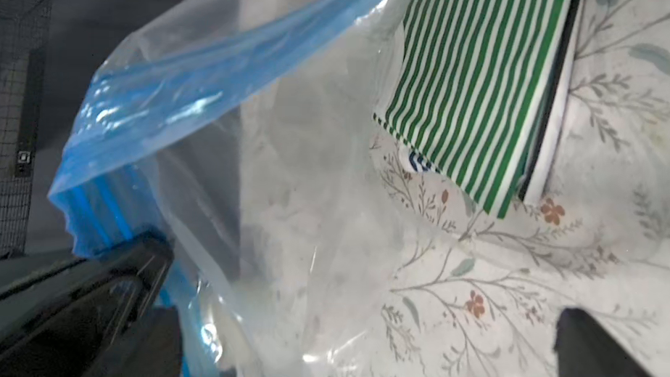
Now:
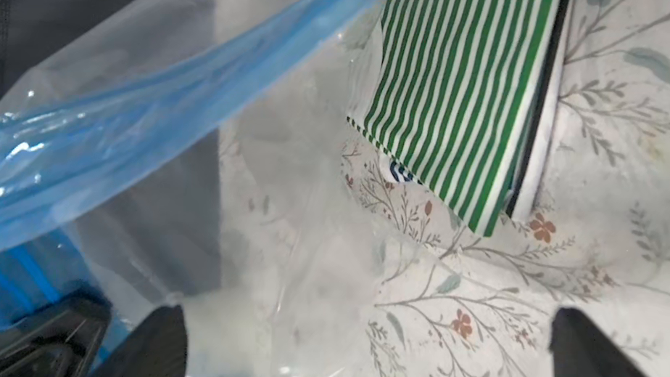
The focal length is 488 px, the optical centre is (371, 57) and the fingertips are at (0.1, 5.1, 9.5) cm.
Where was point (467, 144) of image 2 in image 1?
[482, 134]
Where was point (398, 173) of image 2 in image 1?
[417, 163]
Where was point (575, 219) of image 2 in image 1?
[582, 202]
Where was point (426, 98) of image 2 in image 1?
[444, 91]
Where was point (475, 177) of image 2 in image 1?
[489, 165]
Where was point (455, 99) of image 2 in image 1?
[472, 92]
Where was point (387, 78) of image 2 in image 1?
[408, 74]
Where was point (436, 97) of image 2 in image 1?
[455, 90]
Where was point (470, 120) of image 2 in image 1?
[486, 112]
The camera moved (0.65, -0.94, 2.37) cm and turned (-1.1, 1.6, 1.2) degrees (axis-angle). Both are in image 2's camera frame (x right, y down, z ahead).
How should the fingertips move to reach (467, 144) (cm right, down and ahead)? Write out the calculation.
Same point in image 1: (482, 134)
Lens distortion: small
With the camera's turn undone = (482, 134) rotated by (1.1, -1.6, -1.2) degrees = (469, 122)
Shift in y = 122 - 144 = -22 px
Pixels from centre = 122 - 57 = 65 px
Depth = (focal length * move down - pixels from centre * move ahead) / shift = (488 * (-0.94) - 65 * 2.37) / (-22) = (-458.72 - 154.05) / (-22) = -612.77 / (-22) = 27.9 cm
Right of the camera ≈ 5.5 cm
Down from the camera ≈ 4.6 cm
Offset = (right, down, depth) - fingertips = (5.5, 4.6, 27.9) - (0.1, 5.1, 9.5) = (5.4, -0.5, 18.4) cm
Between the fingers? no
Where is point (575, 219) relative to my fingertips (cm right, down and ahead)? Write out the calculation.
Same point in image 1: (582, 202)
Lens distortion: small
With the camera's turn undone = (582, 202) rotated by (1.1, -1.6, -1.2) degrees = (568, 186)
Shift in y = 186 - 219 = -33 px
Pixels from centre = 186 - 57 = 129 px
Depth = (focal length * move down - pixels from centre * move ahead) / shift = (488 * (-0.94) - 129 * 2.37) / (-33) = (-458.72 - 305.73) / (-33) = -764.45 / (-33) = 23.2 cm
Right of the camera ≈ 9.7 cm
Down from the camera ≈ 7.1 cm
Offset = (right, down, depth) - fingertips = (9.7, 7.1, 23.2) - (0.1, 5.1, 9.5) = (9.6, 2.0, 13.7) cm
Between the fingers? no
